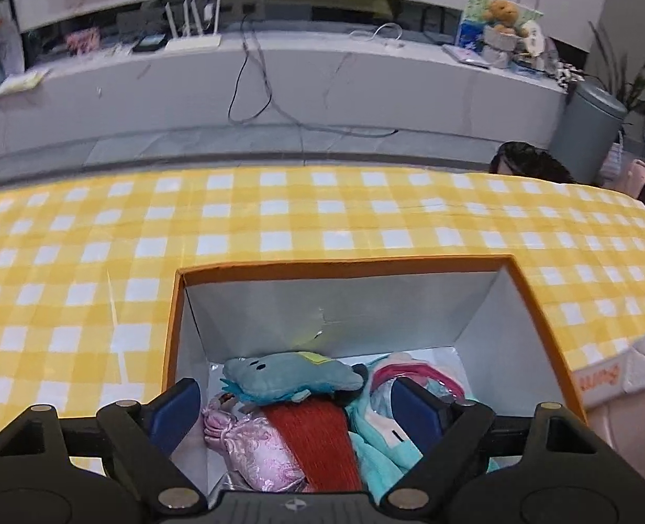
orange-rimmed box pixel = (346, 268)
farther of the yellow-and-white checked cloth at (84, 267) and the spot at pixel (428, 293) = The yellow-and-white checked cloth at (84, 267).
